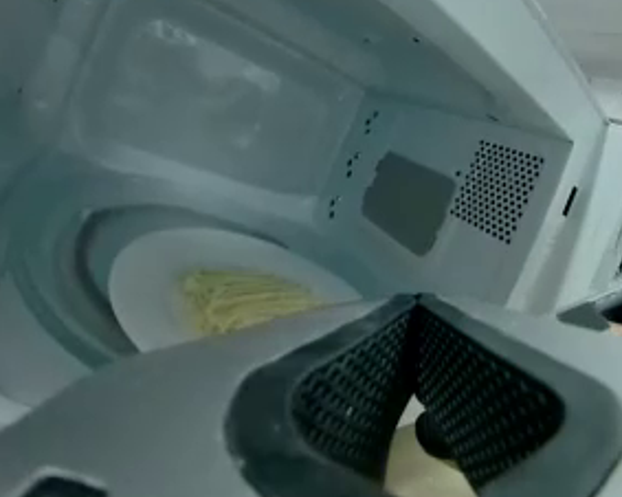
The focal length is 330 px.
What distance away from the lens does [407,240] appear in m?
0.287

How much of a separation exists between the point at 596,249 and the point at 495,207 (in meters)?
0.083

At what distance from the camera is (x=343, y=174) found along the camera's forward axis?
14.90 inches

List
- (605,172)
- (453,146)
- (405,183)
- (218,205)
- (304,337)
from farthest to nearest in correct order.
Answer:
(218,205)
(405,183)
(453,146)
(605,172)
(304,337)

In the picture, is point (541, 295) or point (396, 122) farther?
point (396, 122)

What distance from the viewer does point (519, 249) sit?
19.6 centimetres

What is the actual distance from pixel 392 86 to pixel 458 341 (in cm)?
27.6

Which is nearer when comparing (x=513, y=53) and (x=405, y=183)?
(x=513, y=53)

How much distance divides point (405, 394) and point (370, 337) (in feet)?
0.123

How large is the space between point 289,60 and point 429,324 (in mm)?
308

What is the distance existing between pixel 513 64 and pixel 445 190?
0.501 feet

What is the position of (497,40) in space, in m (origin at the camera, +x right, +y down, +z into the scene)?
(0.071, -0.080, 0.098)

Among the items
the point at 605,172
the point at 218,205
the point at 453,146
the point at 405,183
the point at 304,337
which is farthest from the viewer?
the point at 218,205

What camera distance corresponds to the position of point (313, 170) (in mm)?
393

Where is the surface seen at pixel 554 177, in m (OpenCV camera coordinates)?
(0.156, -0.038, 0.174)

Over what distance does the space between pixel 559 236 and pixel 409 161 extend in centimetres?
15.1

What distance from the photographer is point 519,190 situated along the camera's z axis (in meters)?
0.199

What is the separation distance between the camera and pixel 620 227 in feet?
0.592

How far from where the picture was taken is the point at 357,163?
1.184 feet

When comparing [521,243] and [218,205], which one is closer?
[521,243]

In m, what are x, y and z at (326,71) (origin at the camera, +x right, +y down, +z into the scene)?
(0.009, -0.189, 0.330)

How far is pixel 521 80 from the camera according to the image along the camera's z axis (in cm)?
11.4

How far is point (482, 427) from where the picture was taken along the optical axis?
0.082 m
